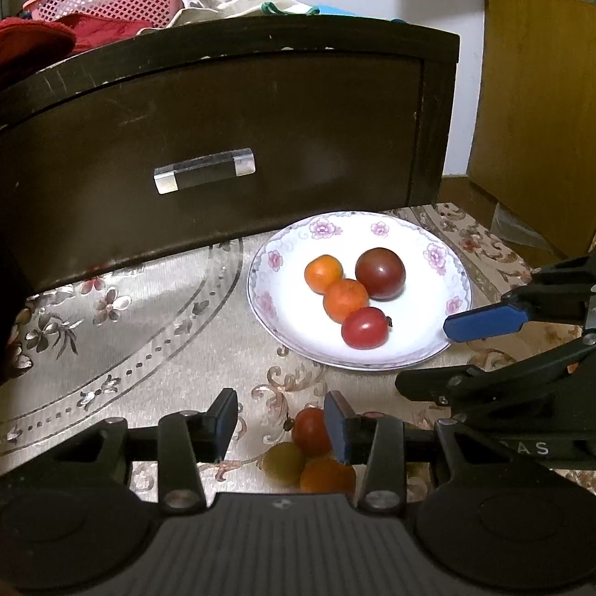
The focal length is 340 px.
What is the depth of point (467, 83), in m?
0.615
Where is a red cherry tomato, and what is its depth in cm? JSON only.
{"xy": [363, 327], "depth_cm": 23.1}
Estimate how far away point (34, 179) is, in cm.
23.4
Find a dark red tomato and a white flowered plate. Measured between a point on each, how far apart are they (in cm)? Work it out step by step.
Dark red tomato: at (380, 273), depth ≈ 25.2 cm
White flowered plate: at (439, 257), depth ≈ 27.6 cm
Offset across the image ≈ 6.7 cm
Depth offset = 27.6 − 25.2 = 2.4 cm
Total distance = √(offset across the image² + depth offset²) = √(6.7² + 2.4²) = 7.1 cm
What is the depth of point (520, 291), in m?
0.147
